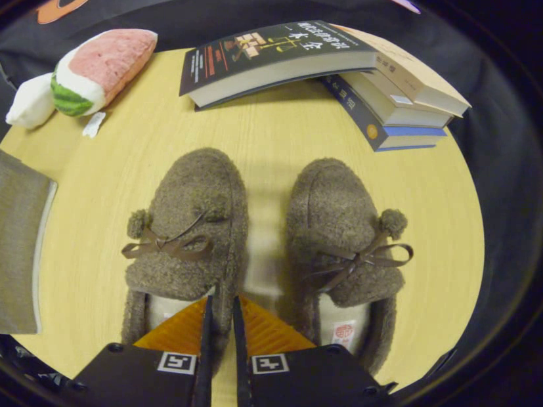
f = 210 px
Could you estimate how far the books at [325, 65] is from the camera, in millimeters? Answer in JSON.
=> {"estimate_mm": 194}
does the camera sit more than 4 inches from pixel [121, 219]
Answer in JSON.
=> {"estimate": true}
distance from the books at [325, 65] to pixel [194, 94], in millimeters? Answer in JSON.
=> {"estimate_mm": 169}
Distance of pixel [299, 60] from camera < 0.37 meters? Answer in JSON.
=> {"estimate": true}
